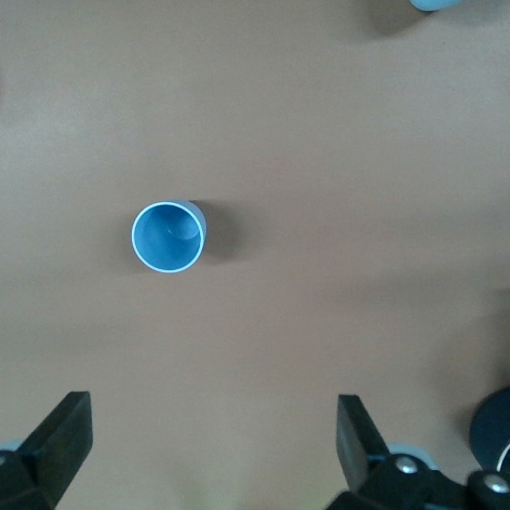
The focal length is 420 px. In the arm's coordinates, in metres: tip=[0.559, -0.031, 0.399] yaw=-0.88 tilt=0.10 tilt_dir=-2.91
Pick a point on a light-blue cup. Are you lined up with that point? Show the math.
Light-blue cup: pixel (170, 229)
Going straight down, the gripper lands at: (248, 234)
Offset right in the picture ≈ -0.104 m
Offset up in the picture ≈ 0.008 m
Picture right, in the arm's axes = (cos(yaw), sin(yaw)) = (cos(-0.88), sin(-0.88)) = (0.637, -0.771)
Picture up, in the arm's axes = (-sin(yaw), cos(yaw)) = (0.771, 0.637)
Move = offset right · picture right + offset up · picture up = -0.104 · (0.637, -0.771) + 0.008 · (0.771, 0.637) = (-0.060, 0.085) m
New position = tip + move = (0.559, -0.031) + (-0.060, 0.085) = (0.499, 0.054) m
Distance to move = √((-0.060)² + 0.085²) = 0.104 m
Lined up (within 0.02 m)? 0.104 ≥ 0.02, so no
